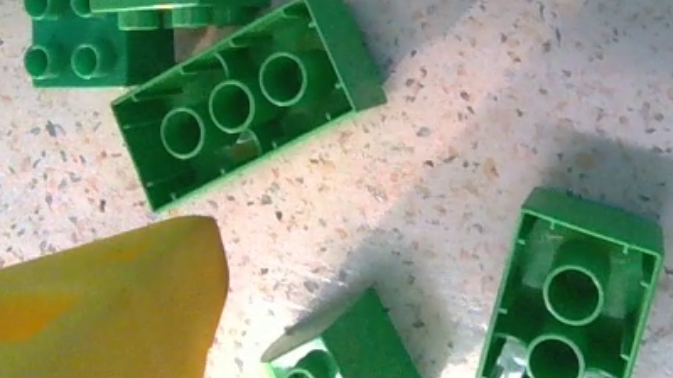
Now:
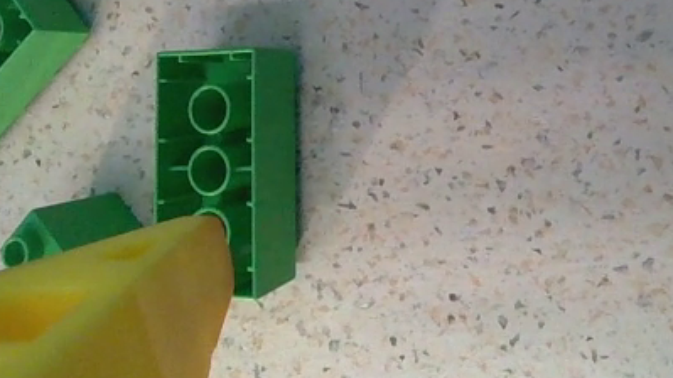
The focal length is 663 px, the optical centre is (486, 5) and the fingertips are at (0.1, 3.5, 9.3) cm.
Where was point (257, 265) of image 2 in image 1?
out of view
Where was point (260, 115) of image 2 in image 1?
[641, 327]
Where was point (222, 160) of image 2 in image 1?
[576, 358]
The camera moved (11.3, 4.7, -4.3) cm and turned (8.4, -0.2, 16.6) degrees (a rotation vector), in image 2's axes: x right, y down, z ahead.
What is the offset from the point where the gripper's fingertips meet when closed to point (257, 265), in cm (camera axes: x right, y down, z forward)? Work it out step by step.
Match in image 1: out of view, so can't triangulate
Depth by eye ≈ 16.6 cm
Right of the camera = (x − centre x) × depth / focal length = (257 − 486) × 16.6 / 663 = -5.7 cm
Down from the camera = (y − centre y) × depth / focal length = (265 − 5) × 16.6 / 663 = 6.5 cm
Offset = (right, down, depth) − fingertips = (-5.7, 6.5, 16.6) − (0.1, 3.5, 9.3) = (-5.8, 3.0, 7.3) cm
Between the fingers? no
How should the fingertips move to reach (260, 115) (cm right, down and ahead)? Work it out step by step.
Match in image 1: (641, 327)
Lens distortion: small
With the camera's turn undone = (641, 327) rotated by (-8.4, 0.2, -16.6) degrees = (764, 391)
Shift in x = 764 − 260 = 504 px
Pixels from centre = 764 − 486 = 278 px
Depth = (focal length × move right − pixels from centre × move ahead) / shift = (663 × 11.3 − 278 × (-4.3)) / 504 = (7491.9 − (-1195.4)) / 504 = 8687.3 / 504 = 17.2 cm
Right of the camera = (x − centre x) × depth / focal length = (260 − 486) × 17.2 / 663 = -5.9 cm
Down from the camera = (y − centre y) × depth / focal length = (115 − 5) × 17.2 / 663 = 2.9 cm
Offset = (right, down, depth) − fingertips = (-5.9, 2.9, 17.2) − (0.1, 3.5, 9.3) = (-6.0, -0.6, 7.9) cm
Between the fingers? no
